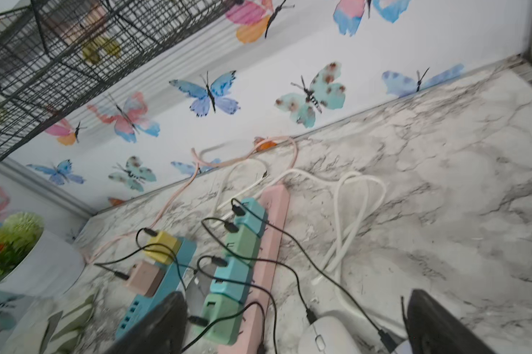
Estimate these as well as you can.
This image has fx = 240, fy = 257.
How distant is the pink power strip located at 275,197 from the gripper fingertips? 29.9 cm.
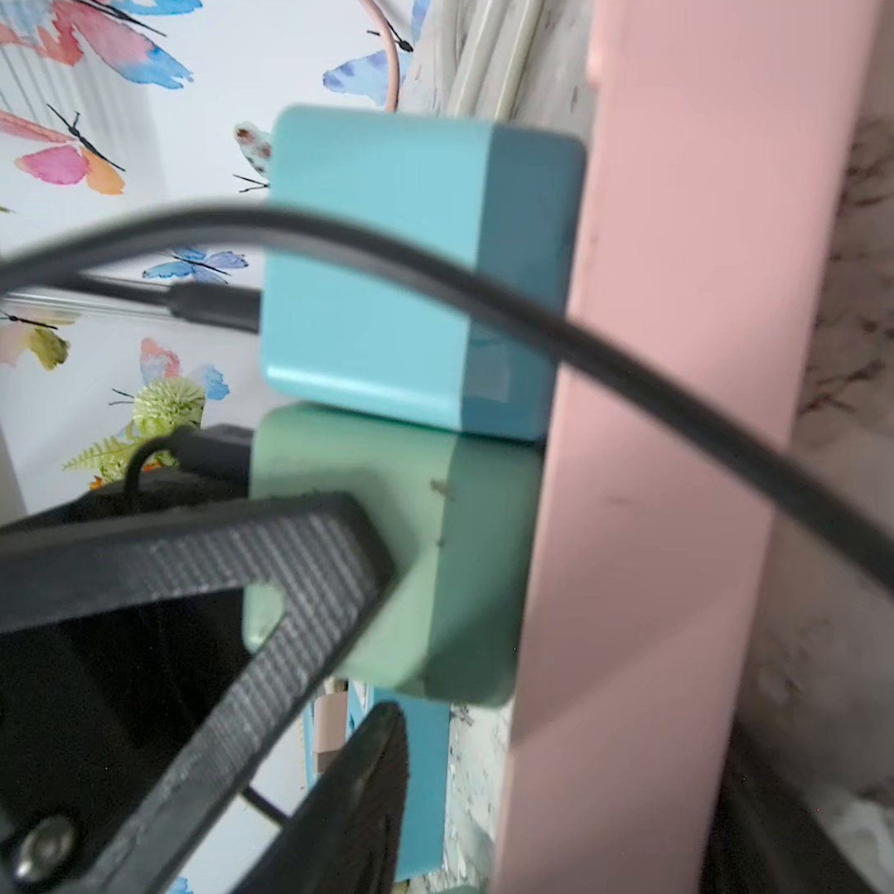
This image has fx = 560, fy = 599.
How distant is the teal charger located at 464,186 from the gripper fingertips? 8.2 cm.
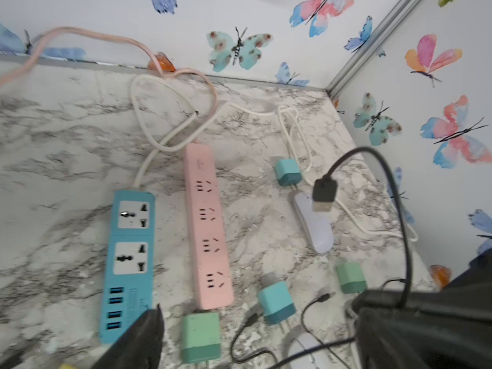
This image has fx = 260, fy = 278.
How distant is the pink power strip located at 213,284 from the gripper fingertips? 25.8 cm.
